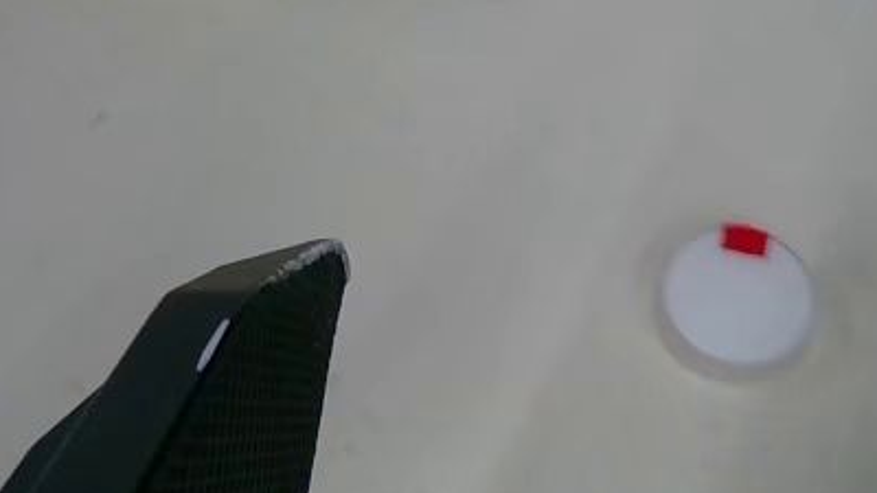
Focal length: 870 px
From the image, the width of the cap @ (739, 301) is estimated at 36 mm.
